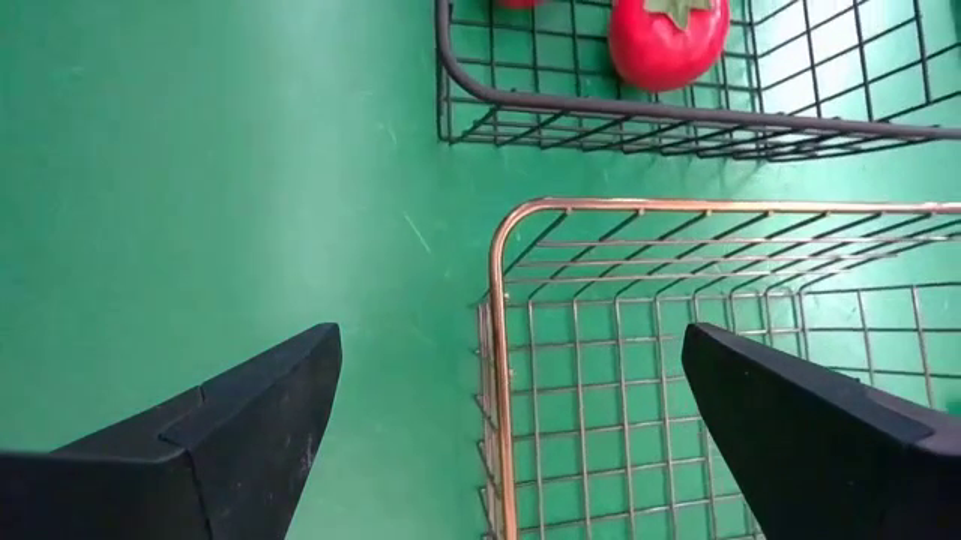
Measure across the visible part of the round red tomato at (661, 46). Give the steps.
Real size ≈ 6.1 cm
Edge pixels: (610, 46), (723, 46)
Size in pixels = 723 - 610 = 113 px
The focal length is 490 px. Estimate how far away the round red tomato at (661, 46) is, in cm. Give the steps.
Depth = focal length · real size / size in pixels = 490 · 6.1 / 113 = 26.5 cm
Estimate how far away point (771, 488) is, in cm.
8.1
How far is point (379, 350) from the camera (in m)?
0.270
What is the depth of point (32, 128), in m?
0.242
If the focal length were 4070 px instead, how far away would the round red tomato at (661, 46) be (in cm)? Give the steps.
Depth = focal length · real size / size in pixels = 4070 · 6.1 / 113 = 219.7 cm
